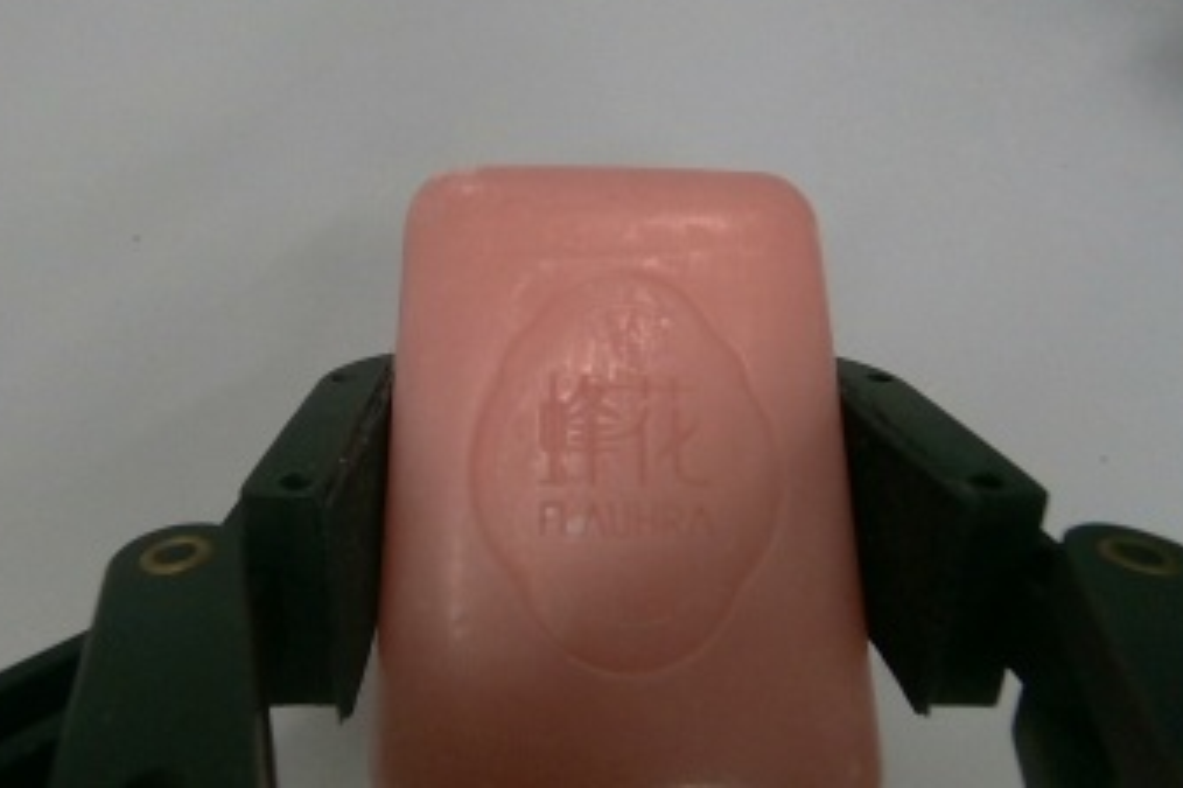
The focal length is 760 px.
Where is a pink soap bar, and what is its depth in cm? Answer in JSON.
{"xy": [621, 635], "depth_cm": 7.5}
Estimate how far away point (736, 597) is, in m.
0.076
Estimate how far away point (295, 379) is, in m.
0.126
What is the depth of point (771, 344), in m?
0.083
